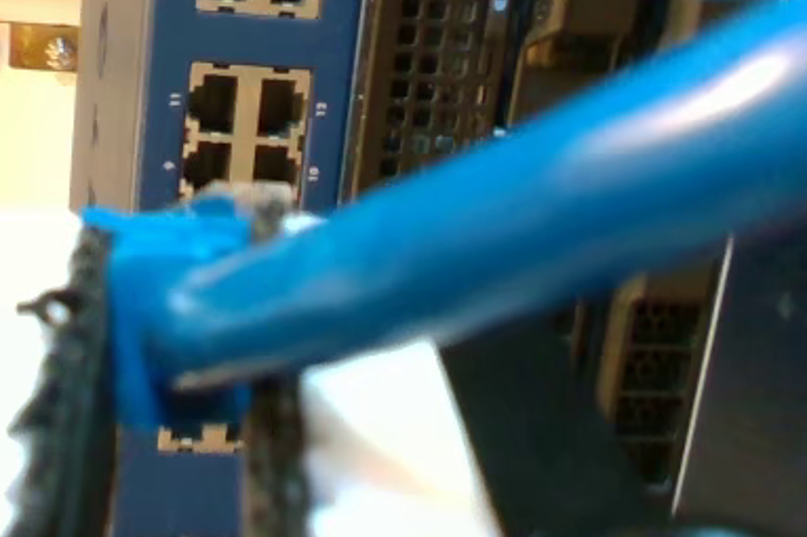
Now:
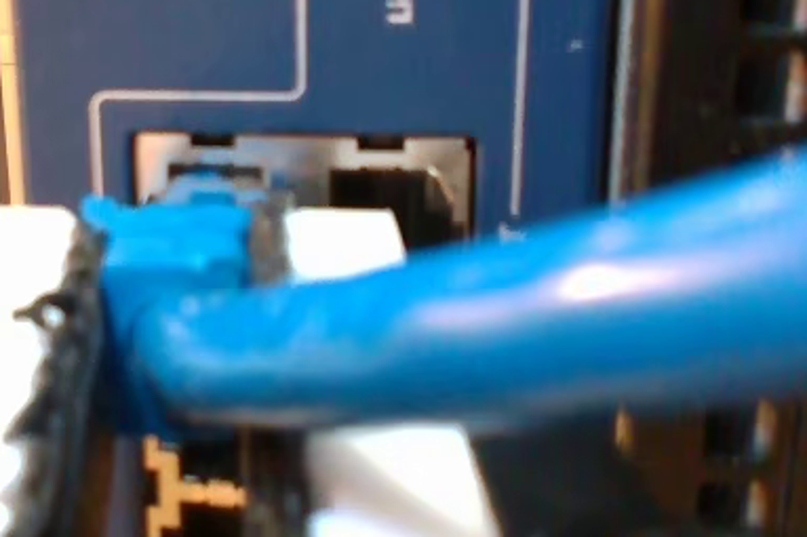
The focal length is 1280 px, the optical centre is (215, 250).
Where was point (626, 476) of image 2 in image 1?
on the gripper
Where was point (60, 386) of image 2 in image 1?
on the gripper
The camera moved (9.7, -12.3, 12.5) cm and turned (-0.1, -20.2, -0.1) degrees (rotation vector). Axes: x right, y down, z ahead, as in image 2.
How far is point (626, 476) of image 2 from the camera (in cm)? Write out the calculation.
In image 1: it moves with the camera, so can't triangulate
Estimated depth ≈ 7.6 cm
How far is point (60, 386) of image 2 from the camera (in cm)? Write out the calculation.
In image 1: it moves with the camera, so can't triangulate
Estimated depth ≈ 8.3 cm
